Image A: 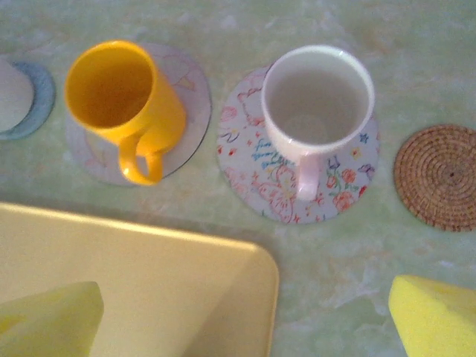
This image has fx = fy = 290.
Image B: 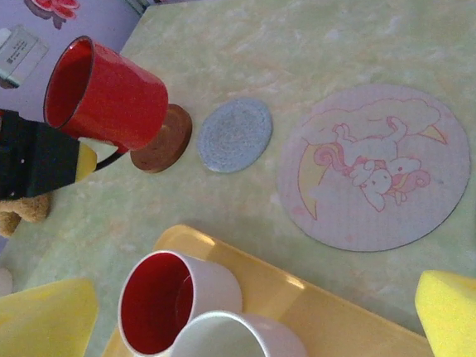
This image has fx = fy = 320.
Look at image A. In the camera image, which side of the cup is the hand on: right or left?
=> left
